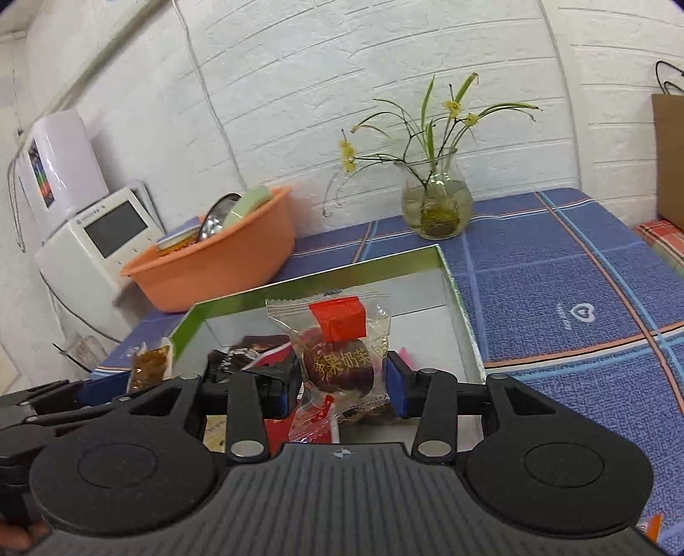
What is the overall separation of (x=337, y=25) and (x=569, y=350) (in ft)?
1.900

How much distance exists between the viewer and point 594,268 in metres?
0.270

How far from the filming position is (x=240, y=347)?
1.080 feet

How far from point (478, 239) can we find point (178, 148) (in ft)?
2.155

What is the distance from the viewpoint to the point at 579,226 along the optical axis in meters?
0.347

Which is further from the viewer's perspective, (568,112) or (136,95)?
(136,95)

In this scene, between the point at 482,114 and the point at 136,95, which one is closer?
the point at 482,114

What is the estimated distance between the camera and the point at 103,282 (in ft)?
1.883

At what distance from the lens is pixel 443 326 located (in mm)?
284

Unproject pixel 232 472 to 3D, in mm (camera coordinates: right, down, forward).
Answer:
(-20, 36, 48)

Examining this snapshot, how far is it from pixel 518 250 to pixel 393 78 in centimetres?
35.1

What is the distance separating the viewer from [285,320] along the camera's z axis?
0.132 m

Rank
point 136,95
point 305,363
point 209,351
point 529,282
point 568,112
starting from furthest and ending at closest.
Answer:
1. point 136,95
2. point 568,112
3. point 209,351
4. point 529,282
5. point 305,363

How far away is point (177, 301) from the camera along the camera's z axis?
1.635 feet

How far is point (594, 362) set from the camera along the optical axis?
0.602 feet

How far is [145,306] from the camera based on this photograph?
2.272 feet

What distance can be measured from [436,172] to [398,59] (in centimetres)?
22.5

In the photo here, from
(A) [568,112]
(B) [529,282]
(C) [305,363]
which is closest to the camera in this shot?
(C) [305,363]

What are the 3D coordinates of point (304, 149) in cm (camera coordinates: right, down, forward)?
(-7.5, -24.5, 57.0)

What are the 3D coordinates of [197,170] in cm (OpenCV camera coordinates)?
(-33.2, -24.4, 64.4)

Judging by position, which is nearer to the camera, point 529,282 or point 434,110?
point 529,282

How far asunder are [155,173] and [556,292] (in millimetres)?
842

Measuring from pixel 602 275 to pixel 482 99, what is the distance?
0.356 meters
